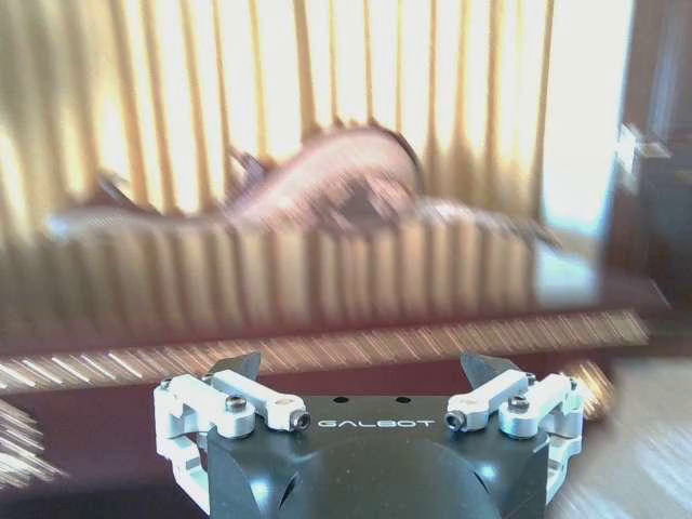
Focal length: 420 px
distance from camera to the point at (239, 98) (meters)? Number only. 2.29
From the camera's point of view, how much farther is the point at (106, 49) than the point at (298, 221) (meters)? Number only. 0.49
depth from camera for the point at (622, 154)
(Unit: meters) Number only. 1.68
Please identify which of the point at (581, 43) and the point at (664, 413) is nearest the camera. point at (664, 413)
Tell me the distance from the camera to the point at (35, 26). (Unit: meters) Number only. 2.11
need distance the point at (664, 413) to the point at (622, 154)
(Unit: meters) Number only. 0.99
